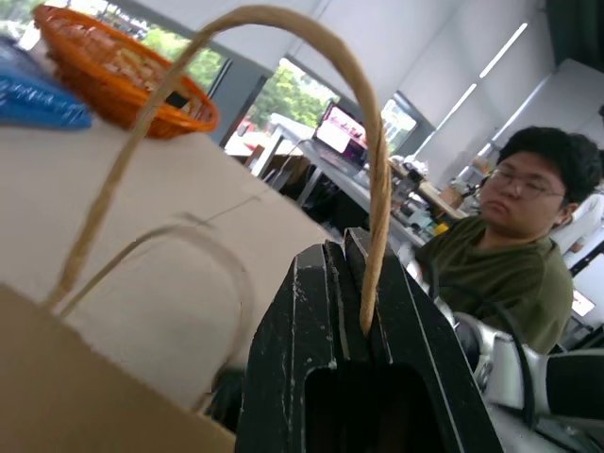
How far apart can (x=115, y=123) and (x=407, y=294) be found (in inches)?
22.35

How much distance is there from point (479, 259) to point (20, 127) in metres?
0.92

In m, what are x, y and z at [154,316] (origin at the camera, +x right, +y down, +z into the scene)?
(-0.123, 0.074, 0.308)

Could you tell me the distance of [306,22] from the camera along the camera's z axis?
6.2 cm

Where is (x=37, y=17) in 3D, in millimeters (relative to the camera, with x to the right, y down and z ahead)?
(-350, -277, 487)

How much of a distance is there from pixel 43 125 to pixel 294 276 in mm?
468

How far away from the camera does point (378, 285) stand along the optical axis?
67mm

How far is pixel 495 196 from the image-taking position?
34.48 inches

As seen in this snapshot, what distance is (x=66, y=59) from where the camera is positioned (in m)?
0.47

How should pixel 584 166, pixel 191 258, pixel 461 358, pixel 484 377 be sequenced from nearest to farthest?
pixel 461 358, pixel 484 377, pixel 191 258, pixel 584 166

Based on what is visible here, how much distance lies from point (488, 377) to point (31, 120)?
0.50 meters

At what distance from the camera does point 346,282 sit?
0.241ft

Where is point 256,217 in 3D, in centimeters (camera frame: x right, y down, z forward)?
(-7.2, -1.5, 58.8)

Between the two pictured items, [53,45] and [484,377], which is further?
[53,45]

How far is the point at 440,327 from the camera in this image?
6.2cm

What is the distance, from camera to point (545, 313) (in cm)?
80.8

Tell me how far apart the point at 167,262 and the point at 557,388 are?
34.8 centimetres

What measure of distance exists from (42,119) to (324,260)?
0.46 meters

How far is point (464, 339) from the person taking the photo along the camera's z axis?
0.954ft

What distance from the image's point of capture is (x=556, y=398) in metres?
0.27

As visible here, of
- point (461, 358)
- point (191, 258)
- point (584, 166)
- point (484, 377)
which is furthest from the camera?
point (584, 166)

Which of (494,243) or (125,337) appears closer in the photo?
(125,337)

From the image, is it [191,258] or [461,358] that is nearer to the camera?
[461,358]
